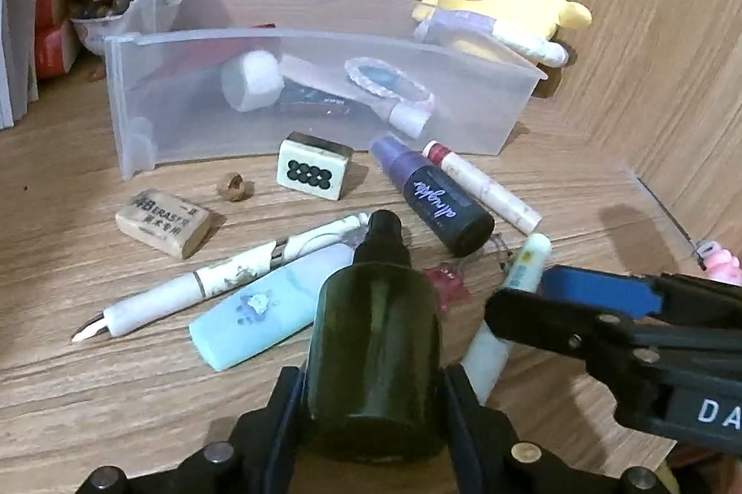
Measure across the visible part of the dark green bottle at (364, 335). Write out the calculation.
True size ≈ 3.7 cm
Opposite edges: (312, 337), (440, 334)
Apparent size = sqrt((440 - 312)^2 + (337 - 334)^2) = 128 px
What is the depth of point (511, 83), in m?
0.224
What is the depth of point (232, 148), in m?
0.197
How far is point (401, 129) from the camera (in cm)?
23.0
